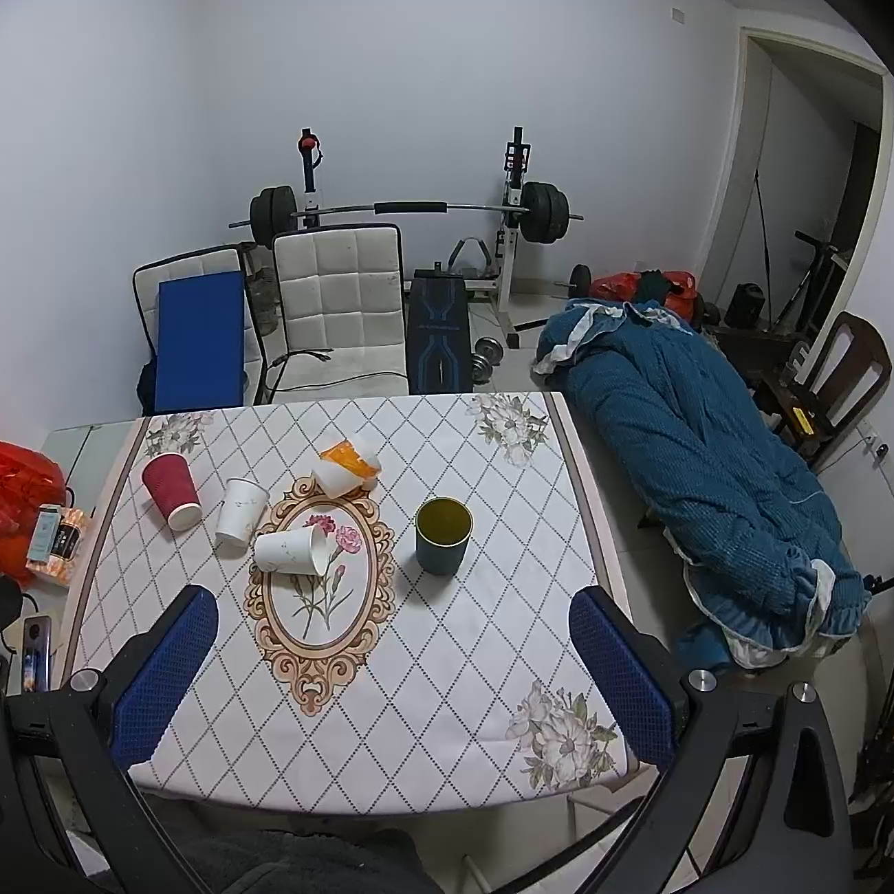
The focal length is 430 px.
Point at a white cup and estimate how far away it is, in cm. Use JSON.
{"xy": [245, 500], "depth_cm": 60.1}
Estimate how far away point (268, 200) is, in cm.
160.8
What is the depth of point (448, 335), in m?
1.855
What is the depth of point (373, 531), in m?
0.633
